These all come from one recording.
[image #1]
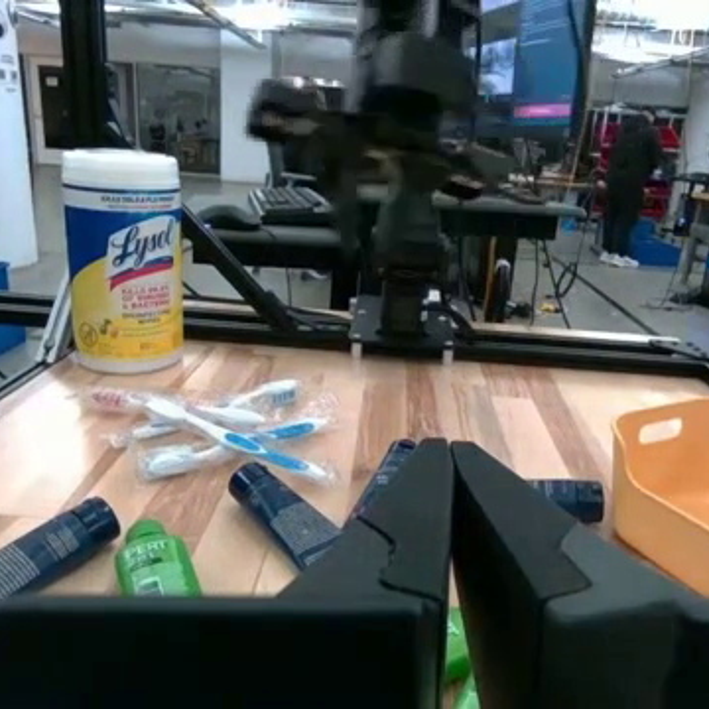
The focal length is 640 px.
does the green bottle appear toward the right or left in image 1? Left.
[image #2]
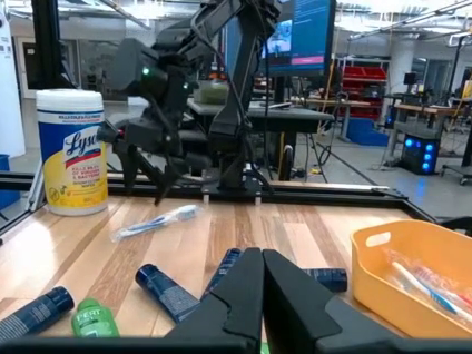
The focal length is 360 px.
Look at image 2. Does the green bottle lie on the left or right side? Left.
